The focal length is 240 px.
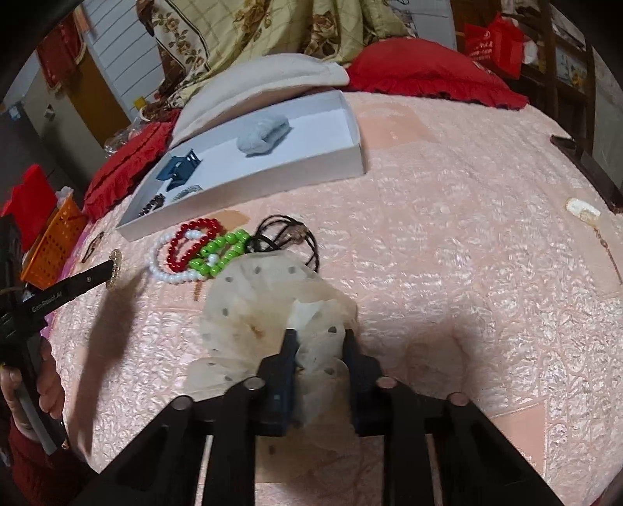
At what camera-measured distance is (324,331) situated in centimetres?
11.0

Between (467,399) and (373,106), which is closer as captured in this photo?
(467,399)

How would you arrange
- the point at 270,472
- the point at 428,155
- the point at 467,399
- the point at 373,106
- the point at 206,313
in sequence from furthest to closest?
the point at 373,106 → the point at 428,155 → the point at 206,313 → the point at 270,472 → the point at 467,399

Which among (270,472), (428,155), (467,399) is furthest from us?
(428,155)

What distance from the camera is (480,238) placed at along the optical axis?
0.459ft

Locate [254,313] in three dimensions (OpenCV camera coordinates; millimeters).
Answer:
(-34, 21, 134)

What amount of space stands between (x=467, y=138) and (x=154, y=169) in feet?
1.580

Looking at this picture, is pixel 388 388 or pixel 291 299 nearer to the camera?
pixel 388 388

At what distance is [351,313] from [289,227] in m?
0.090

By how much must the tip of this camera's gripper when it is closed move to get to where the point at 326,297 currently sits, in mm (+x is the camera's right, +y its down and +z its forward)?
(6, -25, 2)

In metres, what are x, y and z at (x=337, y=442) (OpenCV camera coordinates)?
(0.011, 0.076, 0.091)

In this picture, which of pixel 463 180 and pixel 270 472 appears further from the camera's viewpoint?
pixel 463 180

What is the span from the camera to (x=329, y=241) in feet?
0.569

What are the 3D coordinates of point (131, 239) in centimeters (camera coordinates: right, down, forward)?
(-26.2, -5.4, 26.9)

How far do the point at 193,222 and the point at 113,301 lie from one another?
147mm

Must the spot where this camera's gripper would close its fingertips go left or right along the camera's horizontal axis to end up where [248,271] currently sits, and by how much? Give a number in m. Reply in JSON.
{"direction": "left", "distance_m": 0.041}

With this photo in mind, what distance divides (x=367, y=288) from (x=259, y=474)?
0.132 metres

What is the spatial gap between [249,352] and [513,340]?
153 millimetres

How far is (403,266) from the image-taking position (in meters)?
0.147

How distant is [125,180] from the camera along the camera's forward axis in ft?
1.210

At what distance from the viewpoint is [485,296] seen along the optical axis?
12.0 centimetres

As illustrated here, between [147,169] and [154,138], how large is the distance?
0.085m

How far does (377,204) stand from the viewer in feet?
0.594

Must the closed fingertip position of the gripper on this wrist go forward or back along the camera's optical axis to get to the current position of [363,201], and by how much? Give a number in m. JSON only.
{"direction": "forward", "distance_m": 0.058}

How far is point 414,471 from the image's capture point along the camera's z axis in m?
0.040

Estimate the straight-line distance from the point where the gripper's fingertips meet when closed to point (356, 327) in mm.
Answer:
25

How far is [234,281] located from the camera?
0.143 m
